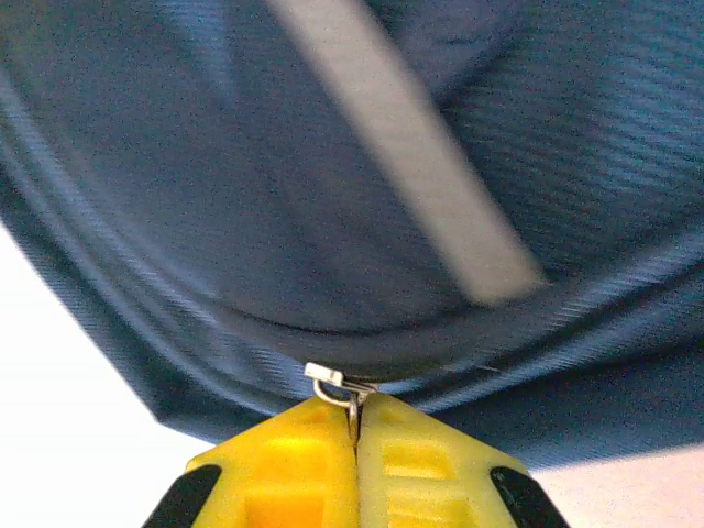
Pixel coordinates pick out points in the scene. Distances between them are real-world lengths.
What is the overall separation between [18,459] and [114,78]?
0.900 feet

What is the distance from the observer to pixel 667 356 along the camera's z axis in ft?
0.30

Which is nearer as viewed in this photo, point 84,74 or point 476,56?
point 476,56

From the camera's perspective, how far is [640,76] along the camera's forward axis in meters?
0.07

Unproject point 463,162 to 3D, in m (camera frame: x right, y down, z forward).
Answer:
(0.021, -0.019, 0.079)

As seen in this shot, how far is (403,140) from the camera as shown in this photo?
0.261 ft

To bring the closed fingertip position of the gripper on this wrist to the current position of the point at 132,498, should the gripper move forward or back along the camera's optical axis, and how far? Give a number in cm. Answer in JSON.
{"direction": "forward", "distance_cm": 13.9}

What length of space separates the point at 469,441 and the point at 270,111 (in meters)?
0.07

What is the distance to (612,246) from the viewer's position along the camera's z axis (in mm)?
77

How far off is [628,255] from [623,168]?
0.02m

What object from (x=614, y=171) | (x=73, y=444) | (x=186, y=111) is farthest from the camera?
(x=73, y=444)

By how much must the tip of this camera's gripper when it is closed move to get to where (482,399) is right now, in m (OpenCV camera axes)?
(0.030, -0.001, 0.009)

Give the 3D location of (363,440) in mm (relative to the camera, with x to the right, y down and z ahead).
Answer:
(2, 29, 71)

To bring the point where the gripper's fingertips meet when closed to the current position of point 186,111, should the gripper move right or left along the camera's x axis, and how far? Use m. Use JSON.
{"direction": "left", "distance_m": 0.037}

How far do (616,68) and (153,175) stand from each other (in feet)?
0.30

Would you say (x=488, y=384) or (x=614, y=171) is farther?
(x=488, y=384)

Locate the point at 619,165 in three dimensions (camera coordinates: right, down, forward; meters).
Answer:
(0.045, -0.016, 0.071)

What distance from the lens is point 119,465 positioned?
0.24 metres

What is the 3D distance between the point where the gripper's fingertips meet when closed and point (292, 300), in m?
0.03

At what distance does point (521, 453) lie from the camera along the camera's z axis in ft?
0.32

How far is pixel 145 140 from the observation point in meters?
0.10

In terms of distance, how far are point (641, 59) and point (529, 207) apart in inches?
1.08

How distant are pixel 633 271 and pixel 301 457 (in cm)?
6.7

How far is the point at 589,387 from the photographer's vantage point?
96mm

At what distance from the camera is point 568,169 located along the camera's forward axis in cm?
7.3

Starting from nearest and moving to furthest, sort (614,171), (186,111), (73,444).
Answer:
(614,171)
(186,111)
(73,444)

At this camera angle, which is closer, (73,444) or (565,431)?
(565,431)
